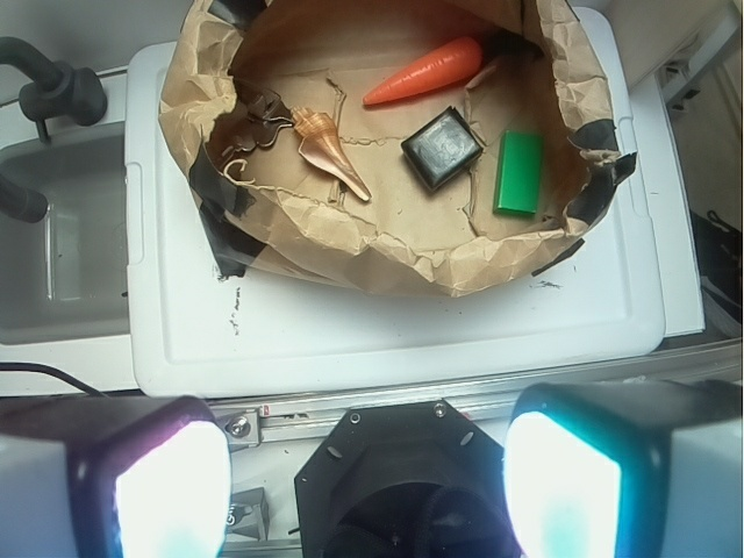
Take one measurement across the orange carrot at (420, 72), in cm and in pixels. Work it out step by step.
Physical span ≈ 8.7 cm
Edge pixels: (372, 89), (481, 52)
Span in pixels = sqrt((481 - 372)^2 + (89 - 52)^2) = 115 px
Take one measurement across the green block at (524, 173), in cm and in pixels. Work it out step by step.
Physical span ≈ 3.1 cm
Edge pixels: (498, 171), (540, 175)
Span in pixels = sqrt((540 - 498)^2 + (175 - 171)^2) = 42 px
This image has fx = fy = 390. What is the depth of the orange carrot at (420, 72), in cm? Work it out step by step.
Distance = focal length * physical span / span in pixels = 390 * 8.7 / 115 = 29.5 cm
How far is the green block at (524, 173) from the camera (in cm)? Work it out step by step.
Distance = focal length * physical span / span in pixels = 390 * 3.1 / 42 = 28.8 cm
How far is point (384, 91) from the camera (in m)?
0.294
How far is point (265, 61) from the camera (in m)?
0.300
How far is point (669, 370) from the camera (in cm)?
28.7
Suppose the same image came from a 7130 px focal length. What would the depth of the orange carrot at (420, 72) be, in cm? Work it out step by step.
Distance = focal length * physical span / span in pixels = 7130 * 8.7 / 115 = 539.4 cm
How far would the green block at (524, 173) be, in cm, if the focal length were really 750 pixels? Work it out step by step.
Distance = focal length * physical span / span in pixels = 750 * 3.1 / 42 = 55.4 cm
